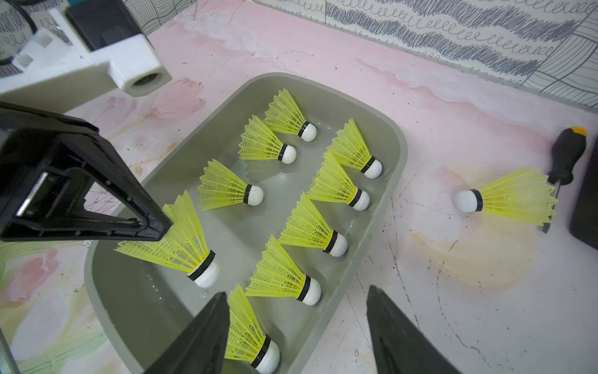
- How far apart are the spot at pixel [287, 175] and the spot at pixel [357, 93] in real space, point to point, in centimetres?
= 19.8
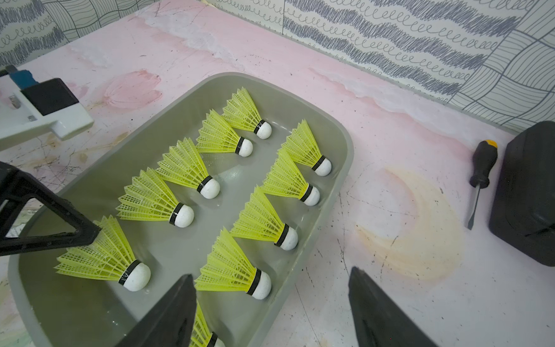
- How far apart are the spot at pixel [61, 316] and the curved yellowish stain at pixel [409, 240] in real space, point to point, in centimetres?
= 38.4
